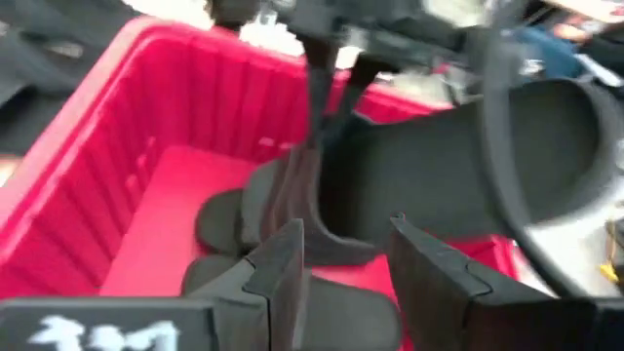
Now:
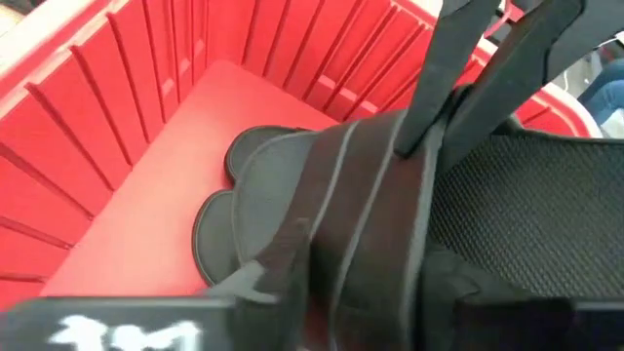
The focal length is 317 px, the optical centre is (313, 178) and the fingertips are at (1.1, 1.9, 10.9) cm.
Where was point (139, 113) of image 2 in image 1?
[112, 210]
